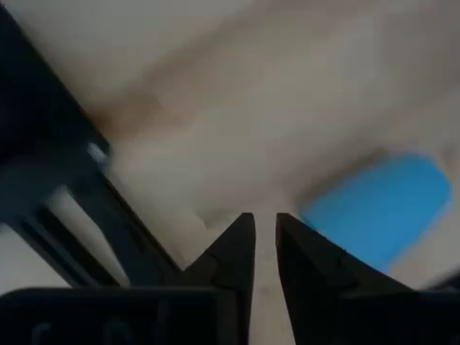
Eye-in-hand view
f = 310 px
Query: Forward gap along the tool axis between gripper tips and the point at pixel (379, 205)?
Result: Looks like 122 millimeters.
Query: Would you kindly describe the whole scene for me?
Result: The photo is a blurry view looking down at a pale brown, wood-like surface. A rounded blue object lies on the right, and a dark object with long, narrow parts is on the left. Black gripper fingers reach in from the bottom edge.
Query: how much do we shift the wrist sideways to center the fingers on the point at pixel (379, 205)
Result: Close to 100 millimeters right.
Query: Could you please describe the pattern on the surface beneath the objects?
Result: It has soft, blurry streaks of light and darker brown, much like wood grain.
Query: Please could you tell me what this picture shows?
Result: It shows a blurry close view from a gripper of a rounded blue object and a dark object on a light brown, wood-like surface.
